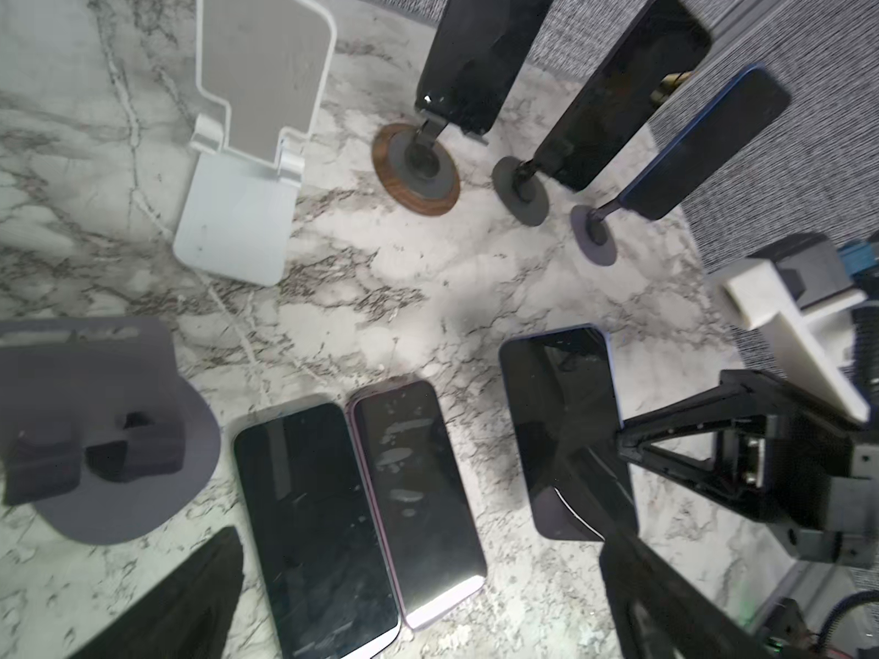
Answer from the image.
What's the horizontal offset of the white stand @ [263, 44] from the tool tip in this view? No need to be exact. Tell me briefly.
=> Approximately 8 cm left.
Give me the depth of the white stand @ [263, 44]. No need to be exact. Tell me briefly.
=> It's roughly 20 cm from the lens.
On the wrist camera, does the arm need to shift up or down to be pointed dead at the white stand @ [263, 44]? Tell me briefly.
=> Direction: up.
